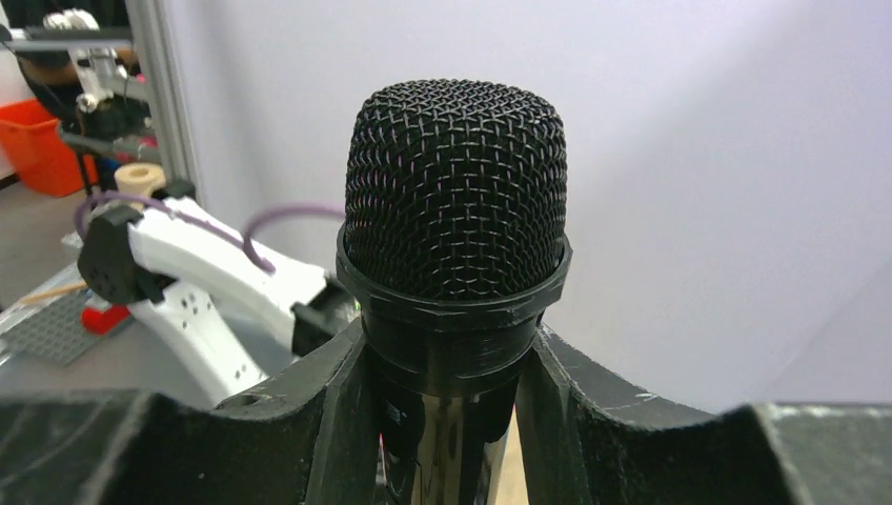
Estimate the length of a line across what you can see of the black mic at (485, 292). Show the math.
Real size ≈ 4.0 cm
Opposite edges: (351, 292), (560, 292)
Size in pixels = 560 - 351 = 209 px
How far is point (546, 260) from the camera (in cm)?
8.6
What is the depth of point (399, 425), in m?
0.11
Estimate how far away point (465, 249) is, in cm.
7.9
